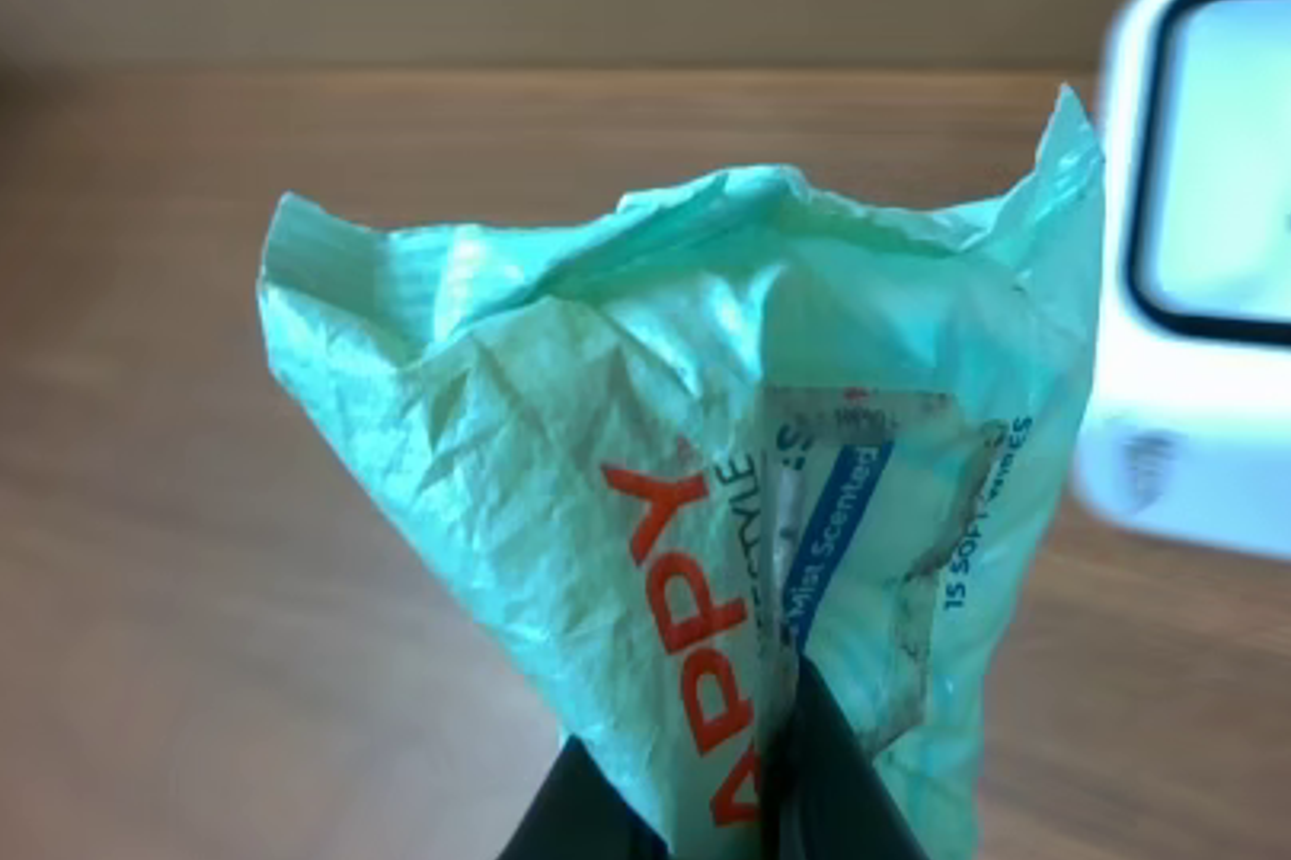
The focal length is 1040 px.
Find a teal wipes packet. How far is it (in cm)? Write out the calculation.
Position in the image: (698, 503)
Edge pixels: (674, 189), (760, 816)
Apparent size = √((760 − 674)² + (816 − 189)²) = 633 px
Physical size ≈ 4.6 cm
Depth = focal length × physical size / apparent size = 1040 × 4.6 / 633 = 7.6 cm
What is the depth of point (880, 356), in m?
0.09
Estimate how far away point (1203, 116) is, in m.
0.23
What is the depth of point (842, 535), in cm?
8.8
